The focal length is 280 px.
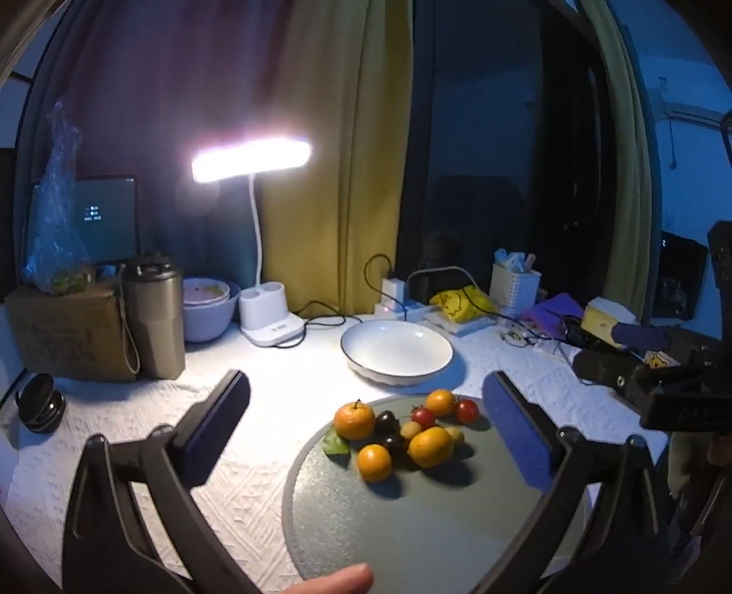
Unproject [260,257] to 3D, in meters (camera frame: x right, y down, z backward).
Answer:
(-0.178, -0.066, -0.453)

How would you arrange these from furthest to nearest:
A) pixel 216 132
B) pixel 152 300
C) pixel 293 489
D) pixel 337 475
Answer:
1. pixel 216 132
2. pixel 152 300
3. pixel 337 475
4. pixel 293 489

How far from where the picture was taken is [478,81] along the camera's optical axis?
1.942 feet

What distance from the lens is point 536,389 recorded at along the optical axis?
1.178ft

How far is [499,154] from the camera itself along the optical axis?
710mm

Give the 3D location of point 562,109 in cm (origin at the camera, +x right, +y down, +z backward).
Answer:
(85.1, -80.2, -77.5)

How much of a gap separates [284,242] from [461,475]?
1.493ft

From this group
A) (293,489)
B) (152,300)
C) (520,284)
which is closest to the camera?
(293,489)

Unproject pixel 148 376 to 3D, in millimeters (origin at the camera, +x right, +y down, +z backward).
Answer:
(-300, 113, -293)

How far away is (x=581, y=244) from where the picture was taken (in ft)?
2.896

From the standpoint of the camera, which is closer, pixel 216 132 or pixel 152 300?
pixel 152 300

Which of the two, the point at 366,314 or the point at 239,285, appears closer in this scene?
the point at 239,285

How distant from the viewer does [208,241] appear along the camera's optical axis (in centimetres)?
47.2

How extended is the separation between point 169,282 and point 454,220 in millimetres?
664

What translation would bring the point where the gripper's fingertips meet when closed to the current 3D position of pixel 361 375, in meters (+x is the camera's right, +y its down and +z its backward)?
(-0.004, 0.082, -0.266)

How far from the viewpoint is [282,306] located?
0.500m

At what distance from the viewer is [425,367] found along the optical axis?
415 millimetres

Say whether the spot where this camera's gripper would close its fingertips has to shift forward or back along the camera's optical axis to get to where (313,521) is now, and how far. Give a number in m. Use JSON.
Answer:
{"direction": "forward", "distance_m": 0.043}

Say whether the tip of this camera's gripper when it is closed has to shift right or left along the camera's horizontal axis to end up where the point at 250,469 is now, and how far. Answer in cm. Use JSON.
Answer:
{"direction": "left", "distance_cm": 11.0}

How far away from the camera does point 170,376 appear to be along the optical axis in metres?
0.310

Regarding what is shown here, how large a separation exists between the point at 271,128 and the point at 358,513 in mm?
540

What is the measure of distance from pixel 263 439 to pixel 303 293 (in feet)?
1.090

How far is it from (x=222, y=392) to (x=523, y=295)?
2.178 ft

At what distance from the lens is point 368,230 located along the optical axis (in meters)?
0.535

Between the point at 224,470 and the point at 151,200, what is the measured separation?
0.467 m

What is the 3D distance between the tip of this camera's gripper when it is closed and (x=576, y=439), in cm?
9.7

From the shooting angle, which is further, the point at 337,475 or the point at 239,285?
the point at 239,285
